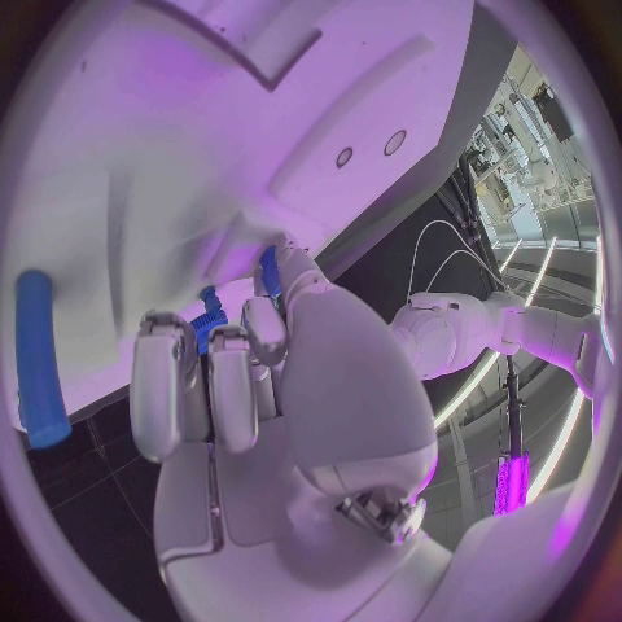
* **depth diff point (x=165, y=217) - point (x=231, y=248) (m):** -0.046
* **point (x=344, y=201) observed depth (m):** 0.144
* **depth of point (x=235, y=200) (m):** 0.081
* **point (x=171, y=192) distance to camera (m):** 0.052
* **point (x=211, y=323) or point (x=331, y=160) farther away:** point (x=211, y=323)
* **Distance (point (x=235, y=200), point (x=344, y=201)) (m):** 0.101
